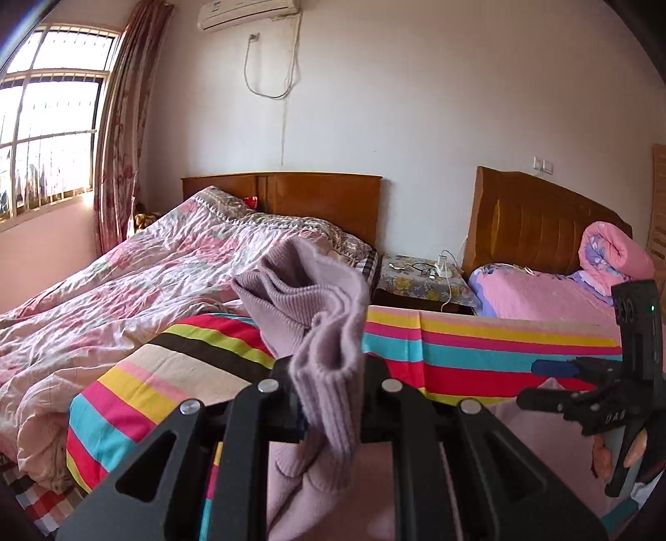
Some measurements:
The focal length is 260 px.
Question: What is the depth value of pixel column 238, row 452? Use a full sentence.
Answer: Seen from the camera, pixel column 238, row 452 lies at a depth of 0.05 metres.

Question: Work out how far pixel column 461, row 313 is from the camera's viewpoint. Use a full sentence.
Answer: The depth of pixel column 461, row 313 is 1.25 metres.

Question: Work out how far pixel column 463, row 95 is from pixel column 126, row 200. Use a full sentence.
Answer: From pixel column 463, row 95 to pixel column 126, row 200 it is 2.44 metres.

Question: From the camera's viewpoint, is pixel column 126, row 200 closer in than pixel column 463, row 95? (Y/N)
Answer: N

Question: How far away from the viewer does pixel column 273, row 65 sit? Use a full sentence.
Answer: From the lens, pixel column 273, row 65 is about 1.31 metres away.

